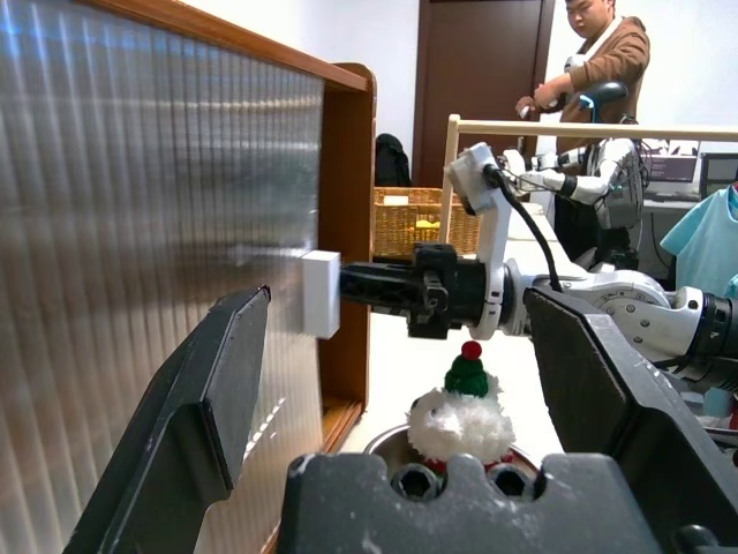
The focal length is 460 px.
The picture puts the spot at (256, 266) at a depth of twenty-four centimetres.
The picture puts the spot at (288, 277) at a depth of twenty-seven centimetres.
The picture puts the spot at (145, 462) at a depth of six centimetres.
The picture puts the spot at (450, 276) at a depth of thirty-one centimetres.
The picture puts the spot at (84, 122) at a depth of fourteen centimetres.
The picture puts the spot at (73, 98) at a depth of thirteen centimetres.
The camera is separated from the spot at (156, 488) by six centimetres.
